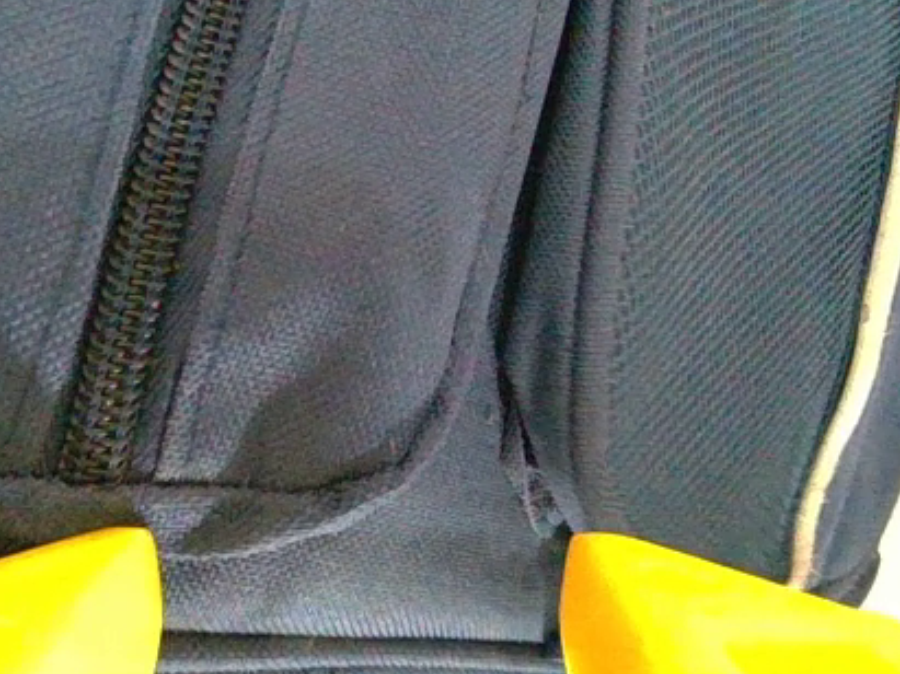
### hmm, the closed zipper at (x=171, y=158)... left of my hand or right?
Left

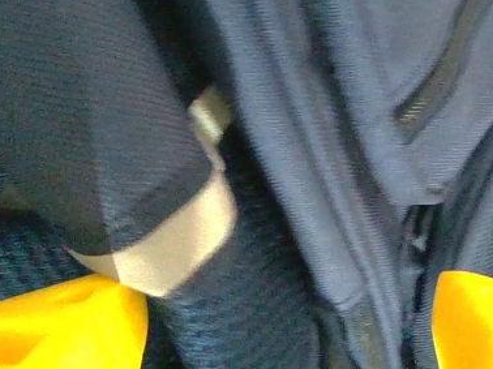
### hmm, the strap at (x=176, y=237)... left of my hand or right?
Left

